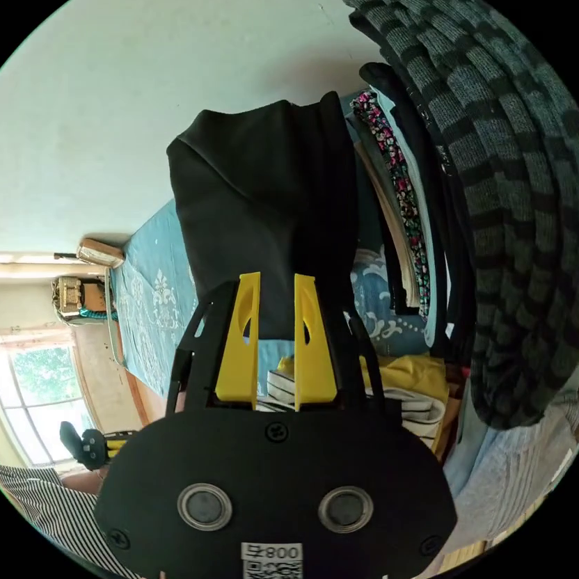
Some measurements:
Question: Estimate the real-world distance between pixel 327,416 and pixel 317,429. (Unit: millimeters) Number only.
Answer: 5

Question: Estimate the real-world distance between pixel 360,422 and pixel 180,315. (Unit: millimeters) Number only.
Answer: 949

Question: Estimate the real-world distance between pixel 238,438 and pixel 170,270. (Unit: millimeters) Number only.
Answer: 1021

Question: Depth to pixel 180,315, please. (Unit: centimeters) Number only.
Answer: 82.8

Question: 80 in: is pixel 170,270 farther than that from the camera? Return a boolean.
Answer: False

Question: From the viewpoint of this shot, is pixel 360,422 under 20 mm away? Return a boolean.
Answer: False

